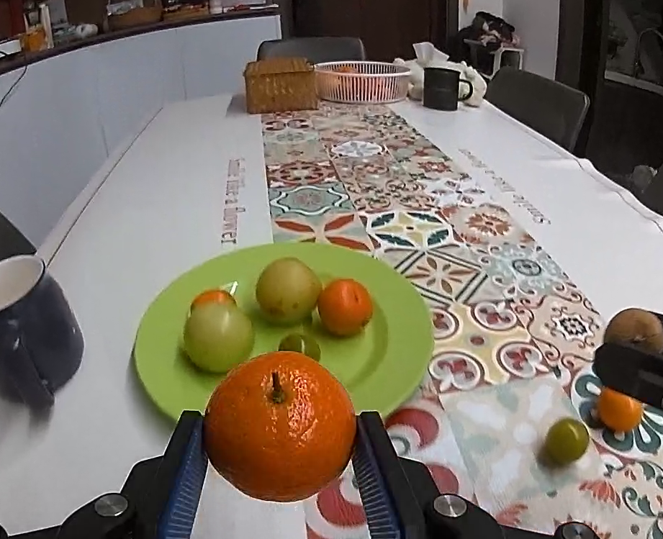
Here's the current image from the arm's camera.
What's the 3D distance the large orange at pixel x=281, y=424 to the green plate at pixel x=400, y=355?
Approximately 0.21 m

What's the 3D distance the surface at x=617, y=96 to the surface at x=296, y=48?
Approximately 1.60 m

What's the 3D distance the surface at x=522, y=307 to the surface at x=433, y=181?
Approximately 0.28 m

